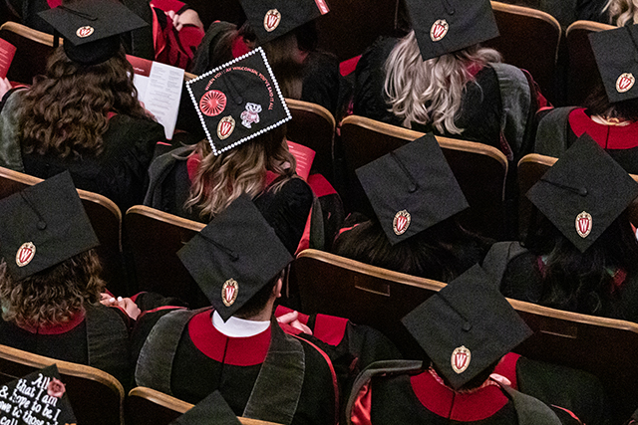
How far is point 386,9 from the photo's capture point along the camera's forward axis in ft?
30.3

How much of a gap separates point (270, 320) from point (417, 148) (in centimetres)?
93

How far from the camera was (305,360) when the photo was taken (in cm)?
660

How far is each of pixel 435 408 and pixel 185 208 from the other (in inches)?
72.0

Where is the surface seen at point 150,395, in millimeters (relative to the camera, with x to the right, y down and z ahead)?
(-459, 499, 6115)

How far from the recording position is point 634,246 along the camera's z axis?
705 cm

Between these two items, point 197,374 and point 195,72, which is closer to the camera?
point 197,374

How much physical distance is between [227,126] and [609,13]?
92.9 inches

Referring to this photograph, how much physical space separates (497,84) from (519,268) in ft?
4.34

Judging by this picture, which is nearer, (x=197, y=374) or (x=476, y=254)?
(x=197, y=374)

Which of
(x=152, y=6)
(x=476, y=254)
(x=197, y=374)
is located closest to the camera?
(x=197, y=374)

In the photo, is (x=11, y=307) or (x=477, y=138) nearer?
(x=11, y=307)

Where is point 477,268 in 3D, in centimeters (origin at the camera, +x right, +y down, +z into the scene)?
(45, 16, 643)

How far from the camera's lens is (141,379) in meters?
6.70

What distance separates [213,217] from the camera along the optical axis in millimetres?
7347

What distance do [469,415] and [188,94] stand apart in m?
2.85

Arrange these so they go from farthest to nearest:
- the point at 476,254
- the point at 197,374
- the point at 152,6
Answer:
1. the point at 152,6
2. the point at 476,254
3. the point at 197,374

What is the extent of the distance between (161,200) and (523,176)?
1279 mm

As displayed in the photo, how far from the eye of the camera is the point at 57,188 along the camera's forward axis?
7008mm

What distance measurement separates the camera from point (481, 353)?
241 inches

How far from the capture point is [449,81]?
8.30m

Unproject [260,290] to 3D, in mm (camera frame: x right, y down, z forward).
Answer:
(-168, 223, 6466)

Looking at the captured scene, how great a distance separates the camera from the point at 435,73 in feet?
27.2
